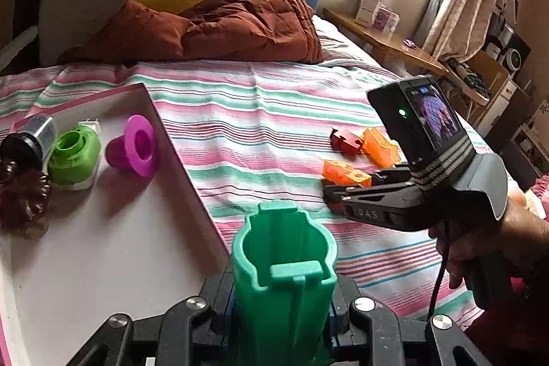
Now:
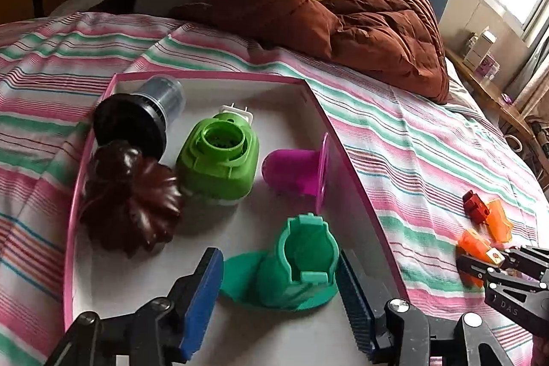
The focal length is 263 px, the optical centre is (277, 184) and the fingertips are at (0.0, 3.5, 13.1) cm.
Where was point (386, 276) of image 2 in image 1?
[198, 211]
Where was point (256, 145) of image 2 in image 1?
[95, 140]
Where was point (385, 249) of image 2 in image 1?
[191, 188]
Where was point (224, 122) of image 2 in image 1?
[72, 132]
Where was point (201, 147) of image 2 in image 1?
[56, 152]
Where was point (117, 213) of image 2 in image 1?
[13, 207]
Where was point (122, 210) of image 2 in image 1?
[15, 204]
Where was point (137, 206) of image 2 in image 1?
[24, 200]
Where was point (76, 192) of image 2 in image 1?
out of view
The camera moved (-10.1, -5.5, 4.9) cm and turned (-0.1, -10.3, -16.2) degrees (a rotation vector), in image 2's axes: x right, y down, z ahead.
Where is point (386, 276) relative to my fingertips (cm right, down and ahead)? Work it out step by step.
Match in image 1: (198, 211)
Lens distortion: too large to triangulate
Depth by eye ≈ 15.7 cm
Right of the camera ≈ 7.3 cm
Down from the camera ≈ 6.1 cm
Offset = (right, down, depth) - fingertips = (7.3, 6.1, 15.7) - (0.0, 3.5, 13.1) = (7.3, 2.6, 2.6) cm
Between the fingers? no
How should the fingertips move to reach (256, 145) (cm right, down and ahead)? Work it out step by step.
Match in image 1: (95, 140)
Lens distortion: too large to triangulate
Depth by eye ≈ 17.6 cm
Right of the camera = (x - centre x) × depth / focal length = (256 - 277) × 17.6 / 263 = -1.4 cm
Down from the camera = (y - centre y) × depth / focal length = (145 - 184) × 17.6 / 263 = -2.6 cm
Offset = (right, down, depth) - fingertips = (-1.4, -2.6, 17.6) - (0.0, 3.5, 13.1) = (-1.4, -6.1, 4.5) cm
Between the fingers? no
